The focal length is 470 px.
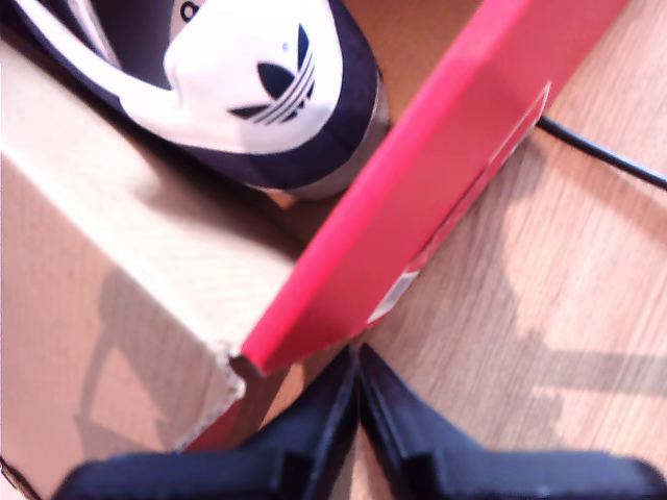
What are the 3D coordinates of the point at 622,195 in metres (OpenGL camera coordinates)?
(0.099, 0.023, -0.169)

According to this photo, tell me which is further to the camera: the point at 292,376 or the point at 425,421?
the point at 292,376

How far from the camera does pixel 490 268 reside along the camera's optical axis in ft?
0.594

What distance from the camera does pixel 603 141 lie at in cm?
17.2

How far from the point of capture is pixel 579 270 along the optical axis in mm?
172

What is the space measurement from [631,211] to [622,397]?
65 millimetres

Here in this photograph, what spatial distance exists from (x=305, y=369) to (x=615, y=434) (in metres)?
0.118

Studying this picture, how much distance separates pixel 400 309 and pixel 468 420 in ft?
0.160

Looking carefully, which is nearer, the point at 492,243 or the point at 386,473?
the point at 386,473

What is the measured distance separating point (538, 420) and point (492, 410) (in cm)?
1.6

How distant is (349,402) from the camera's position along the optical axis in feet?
0.351

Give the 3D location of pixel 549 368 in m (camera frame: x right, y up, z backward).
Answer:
(0.074, -0.040, -0.173)

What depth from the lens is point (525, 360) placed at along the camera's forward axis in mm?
175

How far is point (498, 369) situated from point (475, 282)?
0.033 metres

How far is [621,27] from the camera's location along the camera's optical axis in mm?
172

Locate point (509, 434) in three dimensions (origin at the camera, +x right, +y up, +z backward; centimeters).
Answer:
(6.0, -6.5, -17.5)

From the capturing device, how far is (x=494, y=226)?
0.181m

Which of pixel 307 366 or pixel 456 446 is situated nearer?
pixel 456 446

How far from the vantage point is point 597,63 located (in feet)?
0.570

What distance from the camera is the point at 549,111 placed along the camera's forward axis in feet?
0.585

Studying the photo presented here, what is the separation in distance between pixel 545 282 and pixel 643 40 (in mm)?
94
